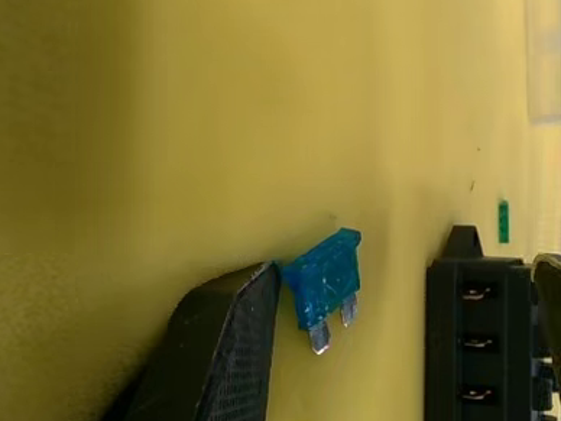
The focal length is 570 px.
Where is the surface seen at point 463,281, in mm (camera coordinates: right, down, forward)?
(56, 22, 171)

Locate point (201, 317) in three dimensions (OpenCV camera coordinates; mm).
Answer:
(-9, 13, 72)

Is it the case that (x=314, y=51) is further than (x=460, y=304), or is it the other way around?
(x=460, y=304)

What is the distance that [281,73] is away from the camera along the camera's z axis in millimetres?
102

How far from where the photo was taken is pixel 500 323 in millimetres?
164

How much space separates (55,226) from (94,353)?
0.052 ft

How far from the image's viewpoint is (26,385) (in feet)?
0.211

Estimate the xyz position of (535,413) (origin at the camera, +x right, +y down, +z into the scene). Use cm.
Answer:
(7.7, 6.1, 16.3)

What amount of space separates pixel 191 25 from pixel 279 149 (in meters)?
0.027

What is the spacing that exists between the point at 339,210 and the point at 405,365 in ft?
0.211

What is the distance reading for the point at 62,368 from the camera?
0.067m

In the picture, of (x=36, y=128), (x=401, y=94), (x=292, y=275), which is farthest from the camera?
(x=401, y=94)

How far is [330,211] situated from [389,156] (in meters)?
0.038

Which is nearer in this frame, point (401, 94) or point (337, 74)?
point (337, 74)

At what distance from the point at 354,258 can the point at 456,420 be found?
8.5 cm

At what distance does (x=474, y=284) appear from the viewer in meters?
0.169

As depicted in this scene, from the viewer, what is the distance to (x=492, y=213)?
27.4 cm

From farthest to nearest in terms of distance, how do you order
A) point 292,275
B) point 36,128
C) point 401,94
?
1. point 401,94
2. point 292,275
3. point 36,128

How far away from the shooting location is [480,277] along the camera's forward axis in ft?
0.552

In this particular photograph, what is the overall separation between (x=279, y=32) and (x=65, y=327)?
0.061 metres

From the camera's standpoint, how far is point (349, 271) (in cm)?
11.4

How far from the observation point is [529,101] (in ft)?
1.278

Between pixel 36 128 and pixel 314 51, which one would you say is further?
pixel 314 51
